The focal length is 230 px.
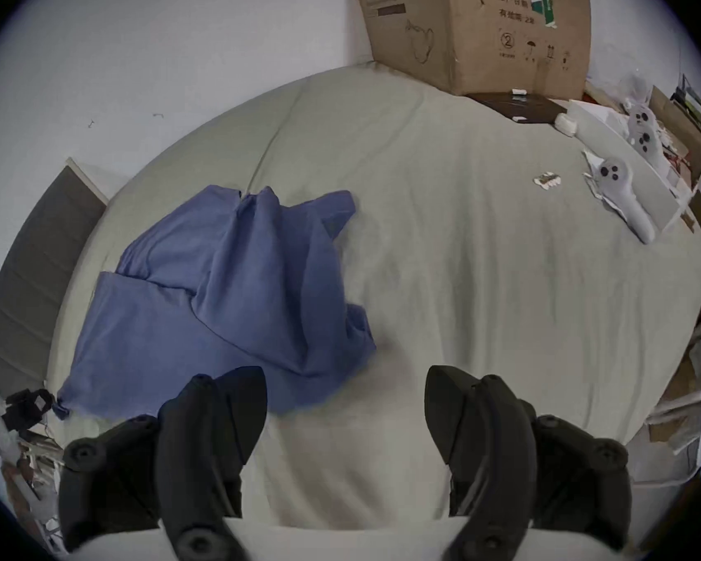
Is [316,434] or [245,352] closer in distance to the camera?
[316,434]

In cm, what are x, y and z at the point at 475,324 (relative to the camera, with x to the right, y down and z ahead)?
(9.2, 3.3, 15.7)

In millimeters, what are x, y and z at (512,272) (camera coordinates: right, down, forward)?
(137, -6, 168)

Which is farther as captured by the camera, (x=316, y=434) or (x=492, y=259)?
(x=492, y=259)

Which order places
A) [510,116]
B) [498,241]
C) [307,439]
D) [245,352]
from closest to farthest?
1. [307,439]
2. [245,352]
3. [498,241]
4. [510,116]

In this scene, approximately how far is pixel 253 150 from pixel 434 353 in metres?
0.445

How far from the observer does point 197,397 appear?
0.062m

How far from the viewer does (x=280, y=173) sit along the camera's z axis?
0.306 meters

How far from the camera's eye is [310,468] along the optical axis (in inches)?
5.15

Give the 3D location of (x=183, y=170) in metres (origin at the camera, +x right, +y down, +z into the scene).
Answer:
(-0.424, -0.277, 0.453)

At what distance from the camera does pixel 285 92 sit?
0.594 metres

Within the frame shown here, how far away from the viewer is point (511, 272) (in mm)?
168

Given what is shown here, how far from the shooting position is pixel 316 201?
0.235 m

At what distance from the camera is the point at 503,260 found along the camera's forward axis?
175mm

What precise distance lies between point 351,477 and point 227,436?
0.350ft

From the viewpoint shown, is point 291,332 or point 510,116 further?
point 510,116

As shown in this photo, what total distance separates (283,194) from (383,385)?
24.7 cm

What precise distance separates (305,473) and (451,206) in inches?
10.40

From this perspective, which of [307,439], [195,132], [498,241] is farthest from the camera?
[195,132]

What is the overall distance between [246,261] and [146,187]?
2.326ft

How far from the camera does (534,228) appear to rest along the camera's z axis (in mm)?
182

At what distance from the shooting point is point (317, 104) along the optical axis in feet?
1.438

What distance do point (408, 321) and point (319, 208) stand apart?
140 millimetres
